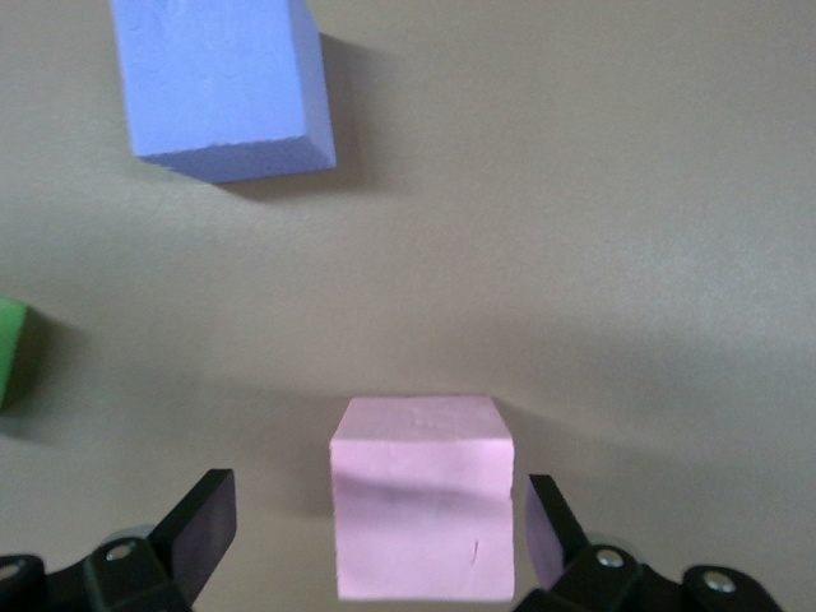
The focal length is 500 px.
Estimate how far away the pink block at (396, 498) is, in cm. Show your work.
Real size ≈ 6.0 cm
Edges: (333, 498), (511, 498)
Size in the image = 511 − 333 = 178 px
Distance from the camera = focal length × real size / size in the image = 500 × 6.0 / 178 = 16.9 cm
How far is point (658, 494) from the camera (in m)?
0.227
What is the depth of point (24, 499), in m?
0.235
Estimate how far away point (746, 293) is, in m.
0.218
